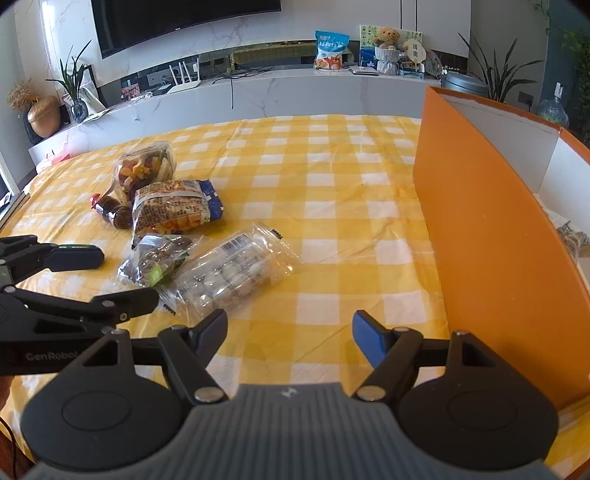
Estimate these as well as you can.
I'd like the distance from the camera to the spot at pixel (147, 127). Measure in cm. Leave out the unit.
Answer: 141.0
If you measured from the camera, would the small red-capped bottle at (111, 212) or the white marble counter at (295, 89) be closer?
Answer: small red-capped bottle
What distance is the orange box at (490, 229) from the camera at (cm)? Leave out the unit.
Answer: 12.3
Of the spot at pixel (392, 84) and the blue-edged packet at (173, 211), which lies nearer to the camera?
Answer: blue-edged packet at (173, 211)
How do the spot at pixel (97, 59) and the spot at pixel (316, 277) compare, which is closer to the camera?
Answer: spot at pixel (316, 277)
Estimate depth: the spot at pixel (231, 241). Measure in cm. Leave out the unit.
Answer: 22.5
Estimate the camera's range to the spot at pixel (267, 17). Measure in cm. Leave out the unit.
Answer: 115.5
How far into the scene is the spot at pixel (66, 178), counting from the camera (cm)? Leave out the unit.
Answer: 42.8
